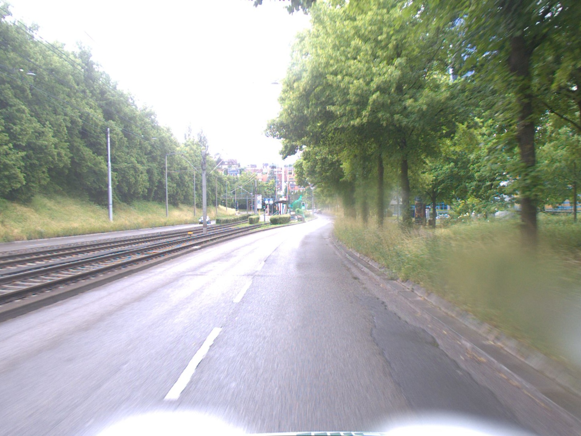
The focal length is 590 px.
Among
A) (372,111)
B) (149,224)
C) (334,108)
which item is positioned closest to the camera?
(372,111)

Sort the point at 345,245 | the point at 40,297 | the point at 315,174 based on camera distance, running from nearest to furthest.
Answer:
the point at 40,297 → the point at 345,245 → the point at 315,174

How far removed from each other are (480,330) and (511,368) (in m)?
1.79

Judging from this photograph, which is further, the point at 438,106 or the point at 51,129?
the point at 51,129

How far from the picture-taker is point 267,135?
1903 centimetres

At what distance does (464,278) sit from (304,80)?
988cm

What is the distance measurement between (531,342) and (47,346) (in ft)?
18.4

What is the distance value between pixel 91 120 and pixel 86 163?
4396 millimetres

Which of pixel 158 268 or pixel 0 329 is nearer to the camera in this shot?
pixel 0 329

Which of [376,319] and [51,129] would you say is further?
[51,129]

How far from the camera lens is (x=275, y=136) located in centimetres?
1930

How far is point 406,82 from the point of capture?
18092mm

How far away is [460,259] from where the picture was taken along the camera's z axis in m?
11.0

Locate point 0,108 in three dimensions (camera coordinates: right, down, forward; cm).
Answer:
(-2322, -839, 4790)

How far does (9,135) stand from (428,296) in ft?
144

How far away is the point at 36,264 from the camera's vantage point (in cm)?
1984

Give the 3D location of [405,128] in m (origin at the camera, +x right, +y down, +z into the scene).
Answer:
(3.32, -2.47, 16.80)

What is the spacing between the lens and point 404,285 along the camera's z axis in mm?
12924

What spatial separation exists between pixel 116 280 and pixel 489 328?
9.30 meters

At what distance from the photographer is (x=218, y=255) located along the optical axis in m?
23.0

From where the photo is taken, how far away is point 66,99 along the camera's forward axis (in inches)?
2306

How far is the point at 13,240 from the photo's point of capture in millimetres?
39691

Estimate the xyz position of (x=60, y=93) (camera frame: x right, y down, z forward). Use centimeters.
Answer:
(-2228, -1154, 5781)
